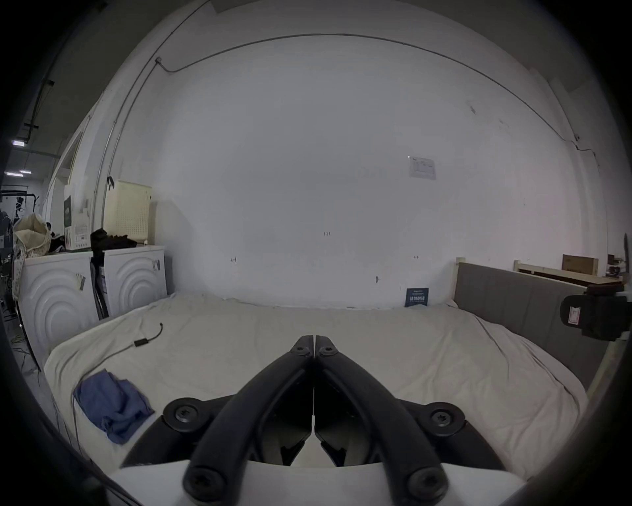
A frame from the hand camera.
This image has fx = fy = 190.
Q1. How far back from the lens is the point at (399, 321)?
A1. 88.4 cm.

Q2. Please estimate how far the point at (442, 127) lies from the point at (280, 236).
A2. 154.9 cm.

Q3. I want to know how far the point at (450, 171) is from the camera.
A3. 108.5 cm.

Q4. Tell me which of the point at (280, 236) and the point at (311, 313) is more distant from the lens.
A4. The point at (280, 236).

